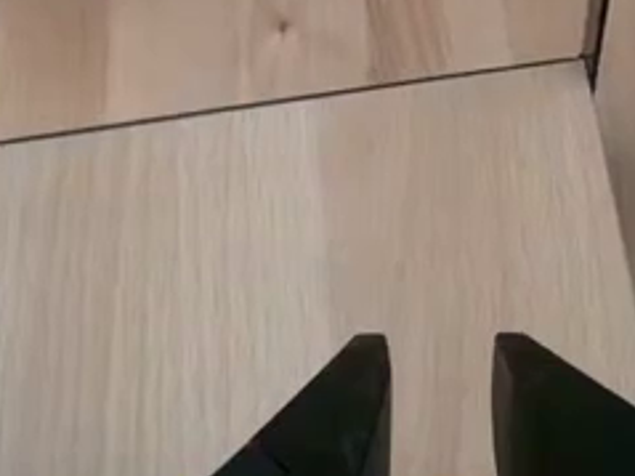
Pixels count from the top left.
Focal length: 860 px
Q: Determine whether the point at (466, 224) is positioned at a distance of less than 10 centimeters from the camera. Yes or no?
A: no
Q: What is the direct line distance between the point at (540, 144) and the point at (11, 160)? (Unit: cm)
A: roughly 14.5 centimeters
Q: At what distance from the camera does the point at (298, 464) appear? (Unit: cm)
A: 7.1 centimeters from the camera.
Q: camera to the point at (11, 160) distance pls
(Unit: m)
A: I'd estimate 0.245 meters.
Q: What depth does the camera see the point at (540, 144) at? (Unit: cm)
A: 21.4 centimeters.
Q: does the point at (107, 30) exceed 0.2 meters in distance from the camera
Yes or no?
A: yes
